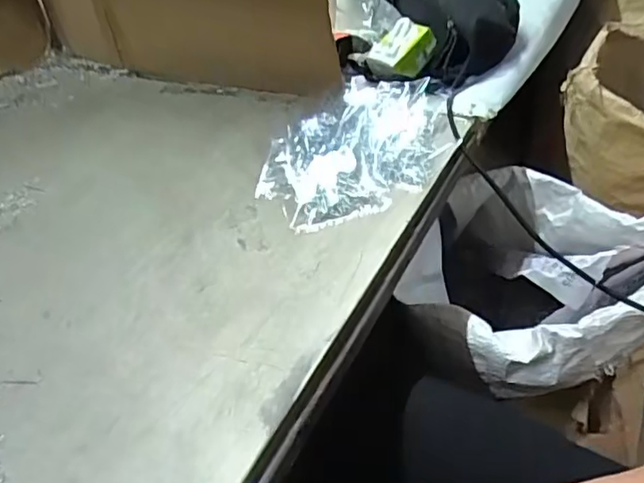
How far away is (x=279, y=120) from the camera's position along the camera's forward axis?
2.276ft

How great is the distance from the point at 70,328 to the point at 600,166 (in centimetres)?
70.1

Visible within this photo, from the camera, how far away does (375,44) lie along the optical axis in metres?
0.760

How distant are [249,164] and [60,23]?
51.4 centimetres

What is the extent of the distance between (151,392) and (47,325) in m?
0.128

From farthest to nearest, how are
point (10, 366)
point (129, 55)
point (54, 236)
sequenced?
point (129, 55), point (54, 236), point (10, 366)

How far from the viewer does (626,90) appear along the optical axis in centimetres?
92.4

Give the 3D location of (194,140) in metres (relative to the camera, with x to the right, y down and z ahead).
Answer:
(-0.144, -0.115, 0.685)

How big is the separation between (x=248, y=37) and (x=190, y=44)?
0.108 meters

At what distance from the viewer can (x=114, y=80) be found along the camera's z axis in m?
0.866

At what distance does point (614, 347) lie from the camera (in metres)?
0.550

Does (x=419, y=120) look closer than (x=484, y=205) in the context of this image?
Yes

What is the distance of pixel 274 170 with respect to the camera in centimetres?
60.9

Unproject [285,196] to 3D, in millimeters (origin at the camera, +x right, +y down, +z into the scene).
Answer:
(-35, -44, 575)

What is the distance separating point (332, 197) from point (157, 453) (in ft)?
0.887

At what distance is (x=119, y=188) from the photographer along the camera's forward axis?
24.72 inches

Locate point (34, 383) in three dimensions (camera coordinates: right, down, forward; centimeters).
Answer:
(-20.6, 10.2, 44.7)

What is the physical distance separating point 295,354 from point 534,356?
0.261 meters

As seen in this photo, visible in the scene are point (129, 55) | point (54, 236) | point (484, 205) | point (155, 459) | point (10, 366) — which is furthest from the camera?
point (129, 55)

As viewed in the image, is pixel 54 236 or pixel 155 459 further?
pixel 54 236

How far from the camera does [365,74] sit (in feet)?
2.426

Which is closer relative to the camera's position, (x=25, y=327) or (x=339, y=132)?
(x=25, y=327)

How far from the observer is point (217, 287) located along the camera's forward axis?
1.634ft
